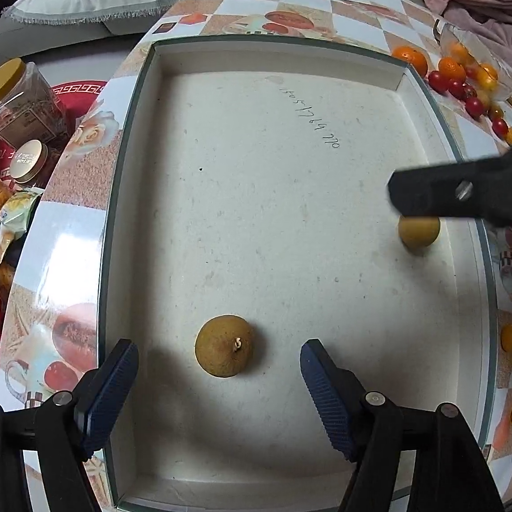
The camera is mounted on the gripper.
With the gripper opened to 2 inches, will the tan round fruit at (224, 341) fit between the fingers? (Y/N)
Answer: Y
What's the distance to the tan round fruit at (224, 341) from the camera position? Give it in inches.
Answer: 4.3 inches or so.
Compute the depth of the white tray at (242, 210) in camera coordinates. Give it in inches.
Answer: The camera is 5.8 inches from the white tray at (242, 210).
